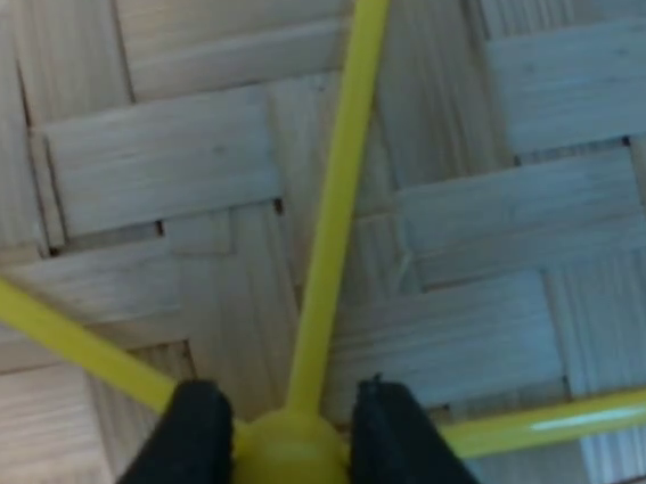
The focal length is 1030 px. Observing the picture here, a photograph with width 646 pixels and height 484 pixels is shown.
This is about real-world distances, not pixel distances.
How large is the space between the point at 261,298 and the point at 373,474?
3.2 cm

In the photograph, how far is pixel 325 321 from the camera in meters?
0.12

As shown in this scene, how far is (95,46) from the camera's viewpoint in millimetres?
129

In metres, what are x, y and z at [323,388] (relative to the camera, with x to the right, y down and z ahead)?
(0.000, 0.018, 0.125)

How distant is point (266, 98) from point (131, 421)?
0.04 m

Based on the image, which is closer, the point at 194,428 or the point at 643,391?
the point at 194,428

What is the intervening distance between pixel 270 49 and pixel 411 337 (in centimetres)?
4.0

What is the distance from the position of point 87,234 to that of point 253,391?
28 millimetres

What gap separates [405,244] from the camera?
12.9 cm

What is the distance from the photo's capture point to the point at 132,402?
0.403ft

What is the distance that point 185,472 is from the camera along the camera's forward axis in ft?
0.30

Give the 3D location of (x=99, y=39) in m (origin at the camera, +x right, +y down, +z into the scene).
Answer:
(-0.028, -0.026, 0.129)

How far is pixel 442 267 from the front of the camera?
12.9 cm

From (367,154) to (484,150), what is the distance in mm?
15

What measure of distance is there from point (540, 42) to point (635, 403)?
4.6 cm

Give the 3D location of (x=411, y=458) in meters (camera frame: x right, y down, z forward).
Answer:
(0.008, 0.020, 0.096)

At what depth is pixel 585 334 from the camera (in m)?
0.13

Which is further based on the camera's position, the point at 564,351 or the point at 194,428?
the point at 564,351

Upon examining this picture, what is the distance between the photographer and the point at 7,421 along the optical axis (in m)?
0.12

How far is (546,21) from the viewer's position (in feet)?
0.43

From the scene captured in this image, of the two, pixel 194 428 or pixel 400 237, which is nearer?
pixel 194 428
